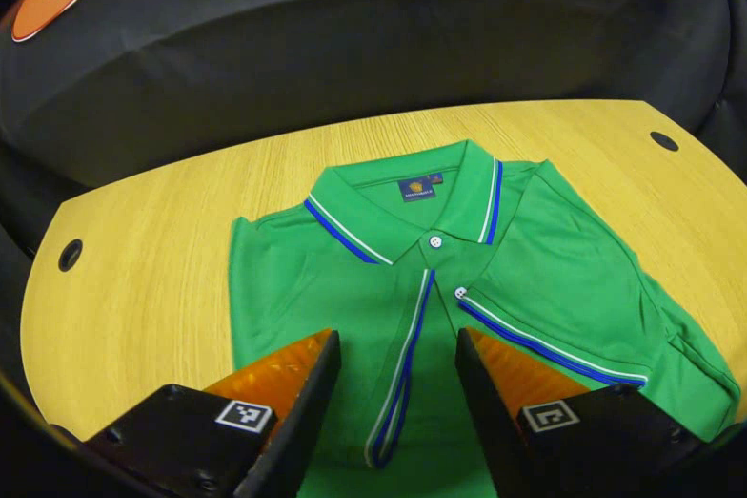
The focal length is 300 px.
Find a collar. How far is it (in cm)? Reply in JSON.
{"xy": [372, 231], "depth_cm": 22.7}
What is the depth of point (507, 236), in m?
0.221
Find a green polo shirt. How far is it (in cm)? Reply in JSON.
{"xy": [443, 238], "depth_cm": 22.1}
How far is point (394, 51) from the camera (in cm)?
30.3
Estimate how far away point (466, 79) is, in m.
0.352
